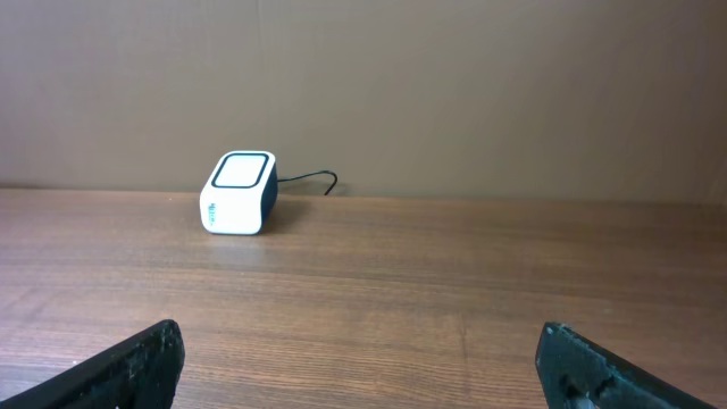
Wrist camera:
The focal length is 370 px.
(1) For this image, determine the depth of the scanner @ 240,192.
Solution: 50.8 centimetres
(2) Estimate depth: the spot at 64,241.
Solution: 51.5 centimetres
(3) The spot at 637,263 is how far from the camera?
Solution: 44.7 centimetres
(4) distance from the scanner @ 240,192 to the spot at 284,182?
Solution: 15.4 centimetres
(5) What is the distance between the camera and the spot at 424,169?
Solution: 61.8 centimetres
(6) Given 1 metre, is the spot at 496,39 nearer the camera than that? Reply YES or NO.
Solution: YES
